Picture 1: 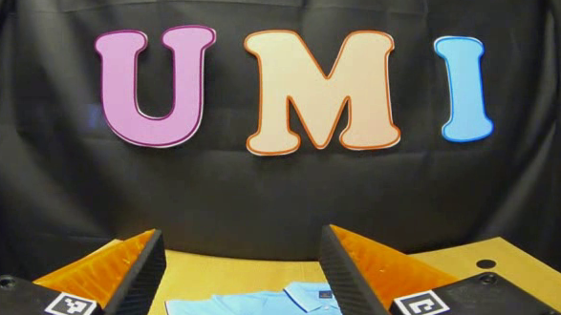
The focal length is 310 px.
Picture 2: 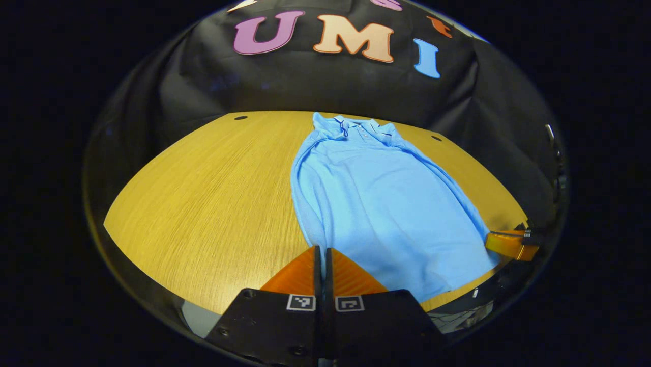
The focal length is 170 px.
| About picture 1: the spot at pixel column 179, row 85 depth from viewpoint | 619 millimeters |
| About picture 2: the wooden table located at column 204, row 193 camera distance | 192 millimeters |
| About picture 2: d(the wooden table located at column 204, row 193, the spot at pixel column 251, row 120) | 396 millimeters |
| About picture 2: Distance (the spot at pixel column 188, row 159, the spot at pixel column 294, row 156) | 252 millimeters |
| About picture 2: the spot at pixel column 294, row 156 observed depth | 296 millimeters |
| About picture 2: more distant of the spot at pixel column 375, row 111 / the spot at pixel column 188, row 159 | The spot at pixel column 375, row 111 |
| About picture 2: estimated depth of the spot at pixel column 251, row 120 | 476 millimeters |
